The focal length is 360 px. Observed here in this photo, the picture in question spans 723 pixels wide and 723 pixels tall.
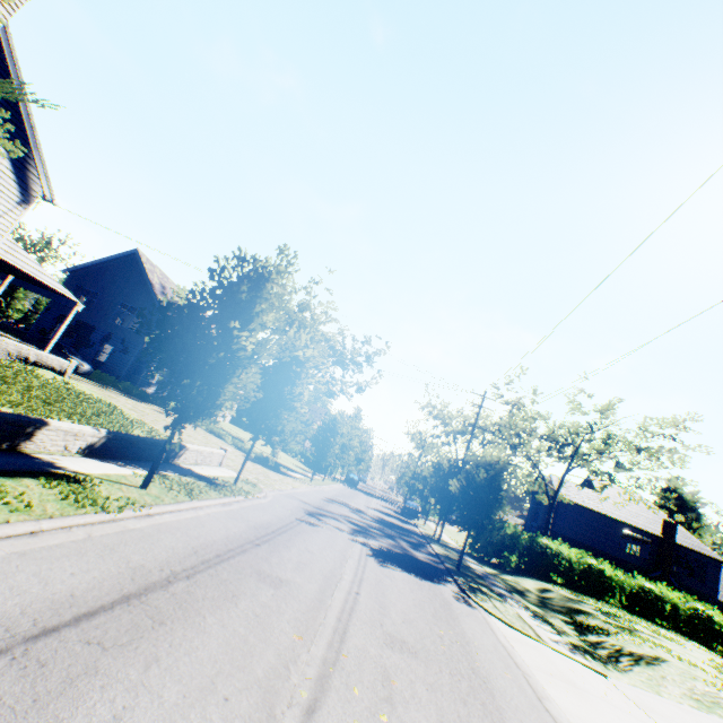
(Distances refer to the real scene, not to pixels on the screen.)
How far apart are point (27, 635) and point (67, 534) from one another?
2.61 m

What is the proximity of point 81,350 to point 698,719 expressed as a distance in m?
40.0

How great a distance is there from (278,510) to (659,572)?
39905mm

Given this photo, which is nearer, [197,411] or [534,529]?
[197,411]

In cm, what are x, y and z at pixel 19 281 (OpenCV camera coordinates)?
(-1998, -466, 2114)

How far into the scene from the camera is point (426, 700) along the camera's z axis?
5.27 metres

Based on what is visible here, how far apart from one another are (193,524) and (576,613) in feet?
63.8

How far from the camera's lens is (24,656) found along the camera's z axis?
327 centimetres

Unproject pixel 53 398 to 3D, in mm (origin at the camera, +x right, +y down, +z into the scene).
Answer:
(-13292, 1585, 15609)

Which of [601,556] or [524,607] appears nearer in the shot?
[524,607]

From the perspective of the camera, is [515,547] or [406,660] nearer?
[406,660]

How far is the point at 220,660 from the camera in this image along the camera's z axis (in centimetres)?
430

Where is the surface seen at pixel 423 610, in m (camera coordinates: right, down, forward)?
(1.59, 6.43, 9.34)

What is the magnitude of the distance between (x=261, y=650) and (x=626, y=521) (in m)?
43.8

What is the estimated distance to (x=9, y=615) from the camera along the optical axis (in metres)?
3.67

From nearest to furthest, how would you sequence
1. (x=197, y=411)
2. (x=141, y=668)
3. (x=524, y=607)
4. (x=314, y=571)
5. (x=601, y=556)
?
(x=141, y=668)
(x=314, y=571)
(x=197, y=411)
(x=524, y=607)
(x=601, y=556)

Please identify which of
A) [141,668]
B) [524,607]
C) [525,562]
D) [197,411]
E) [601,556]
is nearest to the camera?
[141,668]

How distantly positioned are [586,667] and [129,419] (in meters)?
21.2

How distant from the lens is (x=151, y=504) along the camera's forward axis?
8398 mm

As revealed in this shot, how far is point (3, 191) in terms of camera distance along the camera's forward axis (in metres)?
15.4

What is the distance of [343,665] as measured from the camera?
17.3 ft

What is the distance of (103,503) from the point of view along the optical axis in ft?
23.6

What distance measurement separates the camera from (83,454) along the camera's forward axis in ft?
33.0
